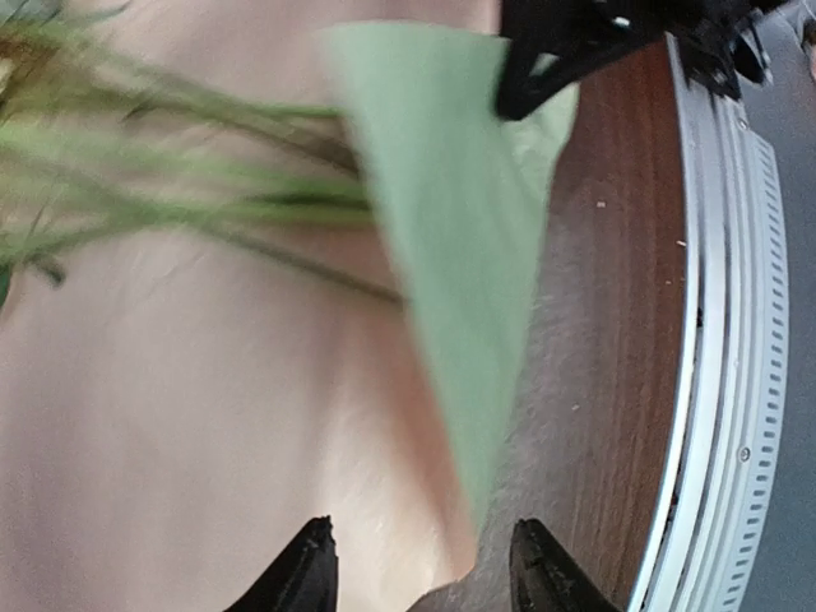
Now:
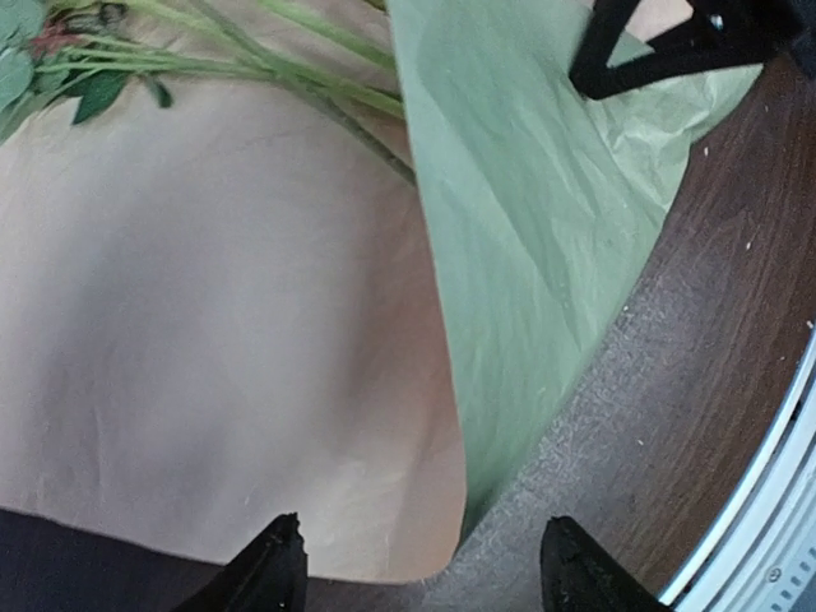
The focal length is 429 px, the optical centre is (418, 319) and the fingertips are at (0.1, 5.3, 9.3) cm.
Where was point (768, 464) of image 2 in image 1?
[694, 371]
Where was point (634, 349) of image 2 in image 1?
[537, 336]
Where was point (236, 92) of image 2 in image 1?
[119, 247]
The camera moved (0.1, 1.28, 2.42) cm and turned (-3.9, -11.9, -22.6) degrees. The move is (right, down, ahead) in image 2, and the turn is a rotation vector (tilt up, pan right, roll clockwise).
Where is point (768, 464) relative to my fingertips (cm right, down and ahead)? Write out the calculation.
Match in image 1: (694, 371)
Lens distortion: too large to triangulate
Estimated depth: about 17.5 cm
Right of the camera: about 19.5 cm
Down from the camera: about 8.1 cm
From the fingertips = (right, down, depth) - fingertips = (19.5, 8.1, 17.5) - (0.1, 5.3, 9.3) = (19.4, 2.8, 8.2) cm
Between the fingers? no
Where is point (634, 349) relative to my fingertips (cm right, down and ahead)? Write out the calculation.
Match in image 1: (537, 336)
Lens distortion: significant, but it mostly cancels in the depth
Without the rotation = (537, 336) rotated by (3.9, 11.9, 22.6) degrees = (626, 374)
Disparity in y = 374 - 349 = 25 px
Pixels from centre = 374 - 319 = 55 px
Depth = (focal length * move down - pixels from centre * move ahead) / disparity = (429 * 1.28 - 55 * 2.42) / 25 = (549.12 - 133.1) / 25 = 416.02 / 25 = 16.6 cm
Right of the camera: about 9.1 cm
Down from the camera: about 1.3 cm
From the fingertips = (right, down, depth) - fingertips = (9.1, 1.3, 16.6) - (0.1, 5.3, 9.3) = (9.0, -4.0, 7.3) cm
Between the fingers? no
